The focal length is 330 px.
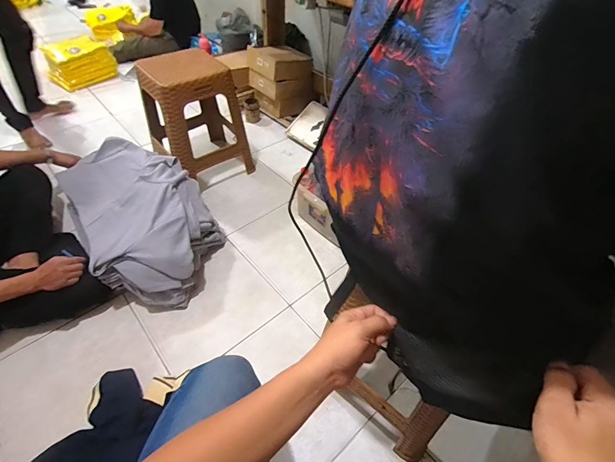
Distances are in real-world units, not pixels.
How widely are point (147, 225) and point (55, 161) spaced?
66.2 cm

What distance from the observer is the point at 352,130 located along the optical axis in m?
0.344

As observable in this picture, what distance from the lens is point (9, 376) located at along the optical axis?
0.958 m

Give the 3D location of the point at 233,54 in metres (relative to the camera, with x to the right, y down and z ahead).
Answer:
(-0.470, -1.118, 2.079)

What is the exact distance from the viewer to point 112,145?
1270mm

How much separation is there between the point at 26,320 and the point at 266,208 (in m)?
0.877

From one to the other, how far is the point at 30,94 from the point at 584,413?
8.622 feet

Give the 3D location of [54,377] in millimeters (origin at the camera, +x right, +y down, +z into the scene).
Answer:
(-725, 420, 943)

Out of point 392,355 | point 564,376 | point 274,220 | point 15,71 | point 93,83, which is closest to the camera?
point 564,376

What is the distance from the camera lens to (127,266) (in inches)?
38.54

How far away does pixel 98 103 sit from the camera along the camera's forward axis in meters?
2.051

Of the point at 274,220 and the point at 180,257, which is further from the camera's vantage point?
the point at 274,220

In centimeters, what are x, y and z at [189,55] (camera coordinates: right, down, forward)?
(-47.8, -71.0, 133.2)

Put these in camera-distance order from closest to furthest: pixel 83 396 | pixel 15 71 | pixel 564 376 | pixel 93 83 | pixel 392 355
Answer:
pixel 564 376 → pixel 392 355 → pixel 83 396 → pixel 15 71 → pixel 93 83

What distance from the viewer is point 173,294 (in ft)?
3.397

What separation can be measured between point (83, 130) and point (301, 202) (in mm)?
1546

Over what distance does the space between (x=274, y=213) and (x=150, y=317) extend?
60.7cm

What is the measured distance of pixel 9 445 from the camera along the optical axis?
82.9 cm

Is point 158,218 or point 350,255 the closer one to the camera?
point 350,255

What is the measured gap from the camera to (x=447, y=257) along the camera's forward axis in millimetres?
406

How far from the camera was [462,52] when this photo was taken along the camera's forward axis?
22.0cm

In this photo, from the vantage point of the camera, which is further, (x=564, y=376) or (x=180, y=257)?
(x=180, y=257)

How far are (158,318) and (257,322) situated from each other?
1.051ft
